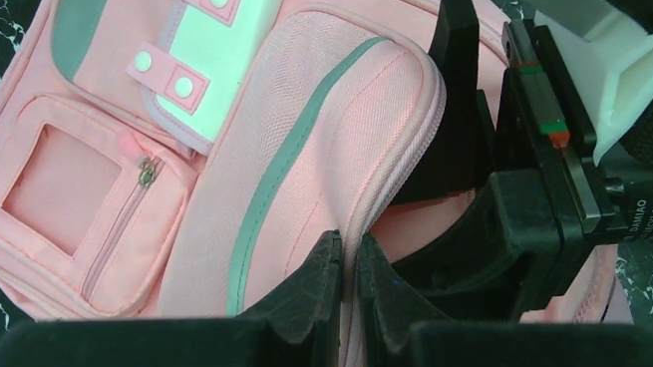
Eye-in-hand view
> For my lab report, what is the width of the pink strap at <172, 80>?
24 millimeters
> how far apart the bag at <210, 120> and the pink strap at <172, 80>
35 millimeters
